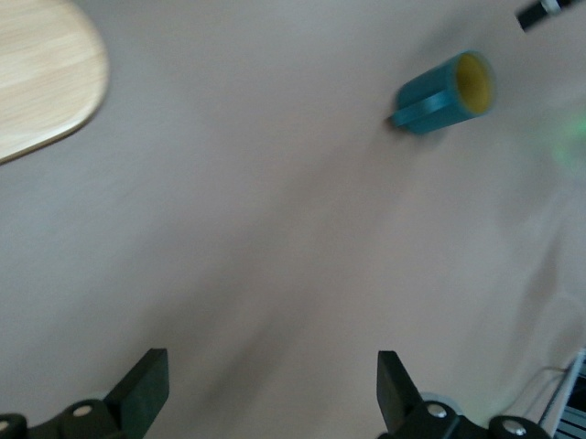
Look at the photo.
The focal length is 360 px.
[request] Which direction in the camera image, right or left, would you advise sending the gripper so it ends up farther from the mug?
[A] left [B] right
[reply] [A] left
[request] Which gripper side, right or left, should face the mug for a sideways push, as the camera sees it?
[A] right [B] left
[reply] [A] right
[request] Is the handle in the direction the gripper goes when it moves right in the camera image?
[A] no [B] yes
[reply] [B] yes
[request] If I crop the image to keep only what lies left of the gripper, will the handle still be in the crop?
[A] yes [B] no
[reply] [B] no
